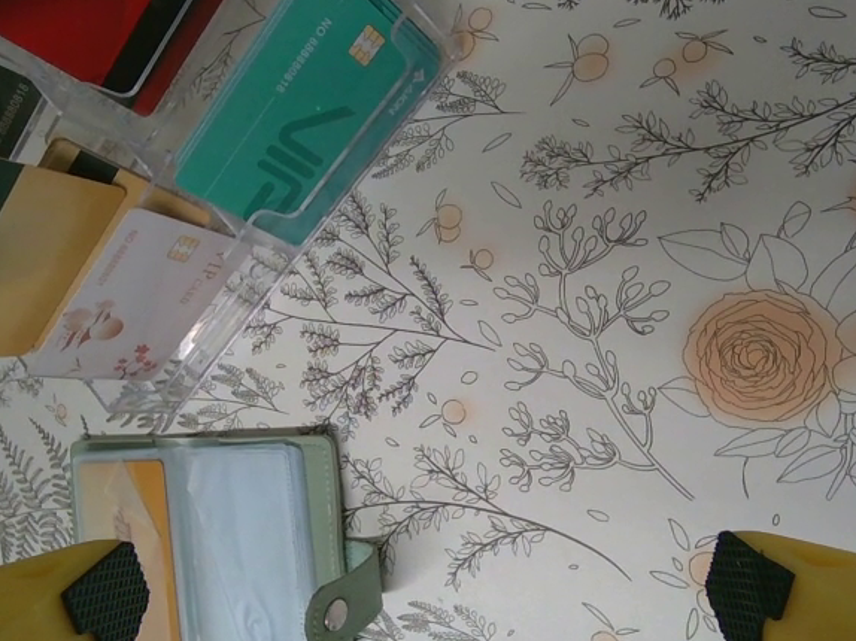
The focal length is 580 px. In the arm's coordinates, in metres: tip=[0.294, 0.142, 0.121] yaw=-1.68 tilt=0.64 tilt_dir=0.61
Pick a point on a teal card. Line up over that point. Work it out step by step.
Teal card: pixel (310, 112)
Going straight down, the gripper lands at: (568, 453)
Gap right in the image: about -0.076 m
Gap up in the image: about 0.116 m
Image right, in the arm's axes = (cos(yaw), sin(yaw)) = (cos(-1.68), sin(-1.68)) = (-0.109, -0.994)
Image up, in the arm's axes = (-sin(yaw), cos(yaw)) = (0.994, -0.109)
Move = gap right * image right + gap up * image up = -0.076 * (-0.109, -0.994) + 0.116 * (0.994, -0.109) = (0.124, 0.063) m
New position = tip + move = (0.294, 0.142) + (0.124, 0.063) = (0.418, 0.205) m
Length of the move = sqrt(0.124^2 + 0.063^2) = 0.139 m
Lined up before moving (within 0.02 m)? 0.139 >= 0.02, so no
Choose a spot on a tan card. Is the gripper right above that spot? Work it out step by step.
Tan card: pixel (20, 276)
Going straight down, the gripper lands at: (568, 453)
Gap right in the image: about -0.170 m
Gap up in the image: about 0.063 m
Image right, in the arm's axes = (cos(yaw), sin(yaw)) = (cos(-1.68), sin(-1.68)) = (-0.109, -0.994)
Image up, in the arm's axes = (-sin(yaw), cos(yaw)) = (0.994, -0.109)
Move = gap right * image right + gap up * image up = -0.170 * (-0.109, -0.994) + 0.063 * (0.994, -0.109) = (0.081, 0.162) m
New position = tip + move = (0.294, 0.142) + (0.081, 0.162) = (0.375, 0.304) m
Length of the move = sqrt(0.081^2 + 0.162^2) = 0.181 m
Lined up (within 0.02 m)? 0.181 >= 0.02, so no
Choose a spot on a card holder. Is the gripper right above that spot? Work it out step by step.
Card holder: pixel (251, 558)
Going straight down, the gripper lands at: (568, 453)
Gap right in the image: about -0.128 m
Gap up in the image: about -0.048 m
Image right, in the arm's axes = (cos(yaw), sin(yaw)) = (cos(-1.68), sin(-1.68)) = (-0.109, -0.994)
Image up, in the arm's axes = (-sin(yaw), cos(yaw)) = (0.994, -0.109)
Move = gap right * image right + gap up * image up = -0.128 * (-0.109, -0.994) + (-0.048) * (0.994, -0.109) = (-0.034, 0.132) m
New position = tip + move = (0.294, 0.142) + (-0.034, 0.132) = (0.260, 0.274) m
Length of the move = sqrt((-0.034)^2 + 0.132^2) = 0.136 m
Lined up (within 0.02 m)? 0.136 >= 0.02, so no
